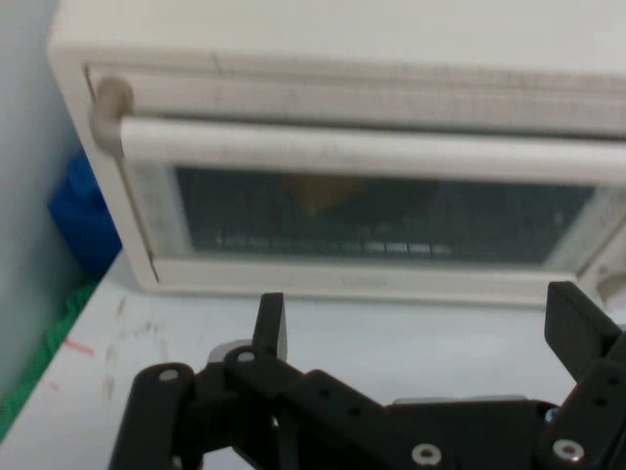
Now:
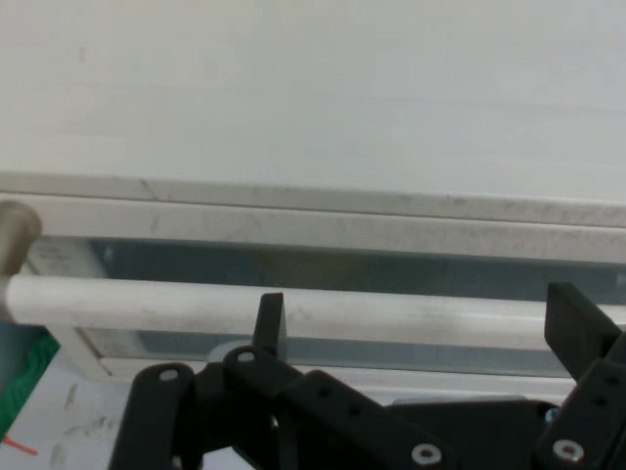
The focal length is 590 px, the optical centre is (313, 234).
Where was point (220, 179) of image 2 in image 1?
[269, 55]
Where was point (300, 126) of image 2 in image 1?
[327, 23]
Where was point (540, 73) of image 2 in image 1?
out of view
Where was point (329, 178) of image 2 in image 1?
[349, 55]
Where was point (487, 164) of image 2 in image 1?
[468, 47]
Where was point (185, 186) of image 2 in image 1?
[243, 61]
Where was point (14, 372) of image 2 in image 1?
[58, 314]
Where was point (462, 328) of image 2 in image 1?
[449, 161]
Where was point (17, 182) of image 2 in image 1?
[119, 58]
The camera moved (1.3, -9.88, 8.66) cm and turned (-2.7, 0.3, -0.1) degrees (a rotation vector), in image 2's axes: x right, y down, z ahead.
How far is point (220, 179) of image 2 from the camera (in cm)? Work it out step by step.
Same point in image 1: (269, 55)
Lens distortion: small
Without the rotation = (269, 55) rotated by (2.7, -0.3, 0.1) degrees = (266, 24)
Shift in y = 24 - 179 = -155 px
Pixels from centre = 24 - 234 = -210 px
Depth = (focal length * move down - pixels from centre * move ahead) / shift = (590 * (-9.88) - (-210) * 8.66) / (-155) = (-5829.2 - (-1818.6)) / (-155) = -4010.6 / (-155) = 25.9 cm
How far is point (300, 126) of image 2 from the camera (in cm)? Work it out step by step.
Same point in image 1: (327, 23)
Lens distortion: small
Without the rotation = (327, 23) rotated by (2.7, -0.3, 0.1) degrees = (325, -9)
Shift in y = -9 - 126 = -135 px
Pixels from centre = -9 - 234 = -243 px
Depth = (focal length * move down - pixels from centre * move ahead) / shift = (590 * (-9.88) - (-243) * 8.66) / (-135) = (-5829.2 - (-2104.38)) / (-135) = -3724.82 / (-135) = 27.6 cm
